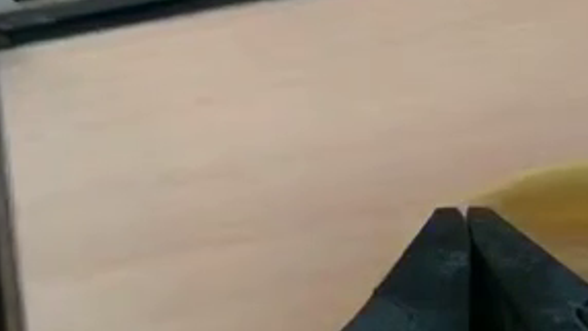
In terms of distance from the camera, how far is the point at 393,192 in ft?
0.609

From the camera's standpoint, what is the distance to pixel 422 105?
188 millimetres

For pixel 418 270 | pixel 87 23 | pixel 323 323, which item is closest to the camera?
pixel 418 270

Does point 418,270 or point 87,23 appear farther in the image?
point 87,23

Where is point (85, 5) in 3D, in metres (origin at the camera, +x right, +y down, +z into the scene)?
(-0.064, -0.051, 0.220)

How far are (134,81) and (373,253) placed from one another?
84mm

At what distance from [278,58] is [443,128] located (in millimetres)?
52

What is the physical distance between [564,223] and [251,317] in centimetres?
8.7

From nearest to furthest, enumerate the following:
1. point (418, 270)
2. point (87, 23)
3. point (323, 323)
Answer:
1. point (418, 270)
2. point (323, 323)
3. point (87, 23)

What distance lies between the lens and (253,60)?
19.6cm

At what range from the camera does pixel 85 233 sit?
0.196 metres

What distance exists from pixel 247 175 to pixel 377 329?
0.417 feet

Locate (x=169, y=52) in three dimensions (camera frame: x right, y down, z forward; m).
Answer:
(-0.035, -0.033, 0.199)

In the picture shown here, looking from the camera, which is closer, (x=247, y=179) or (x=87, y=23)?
(x=247, y=179)

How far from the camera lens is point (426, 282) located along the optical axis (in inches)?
3.03

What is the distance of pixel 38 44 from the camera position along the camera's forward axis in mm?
207

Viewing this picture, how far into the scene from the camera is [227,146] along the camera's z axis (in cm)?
19.3

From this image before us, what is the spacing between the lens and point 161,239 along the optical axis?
0.632ft

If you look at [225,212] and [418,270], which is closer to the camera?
[418,270]

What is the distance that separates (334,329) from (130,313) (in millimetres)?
55

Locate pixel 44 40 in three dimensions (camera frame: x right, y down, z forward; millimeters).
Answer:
(-72, -37, 208)

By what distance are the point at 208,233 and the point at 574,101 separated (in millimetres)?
110

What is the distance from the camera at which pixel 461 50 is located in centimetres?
18.9
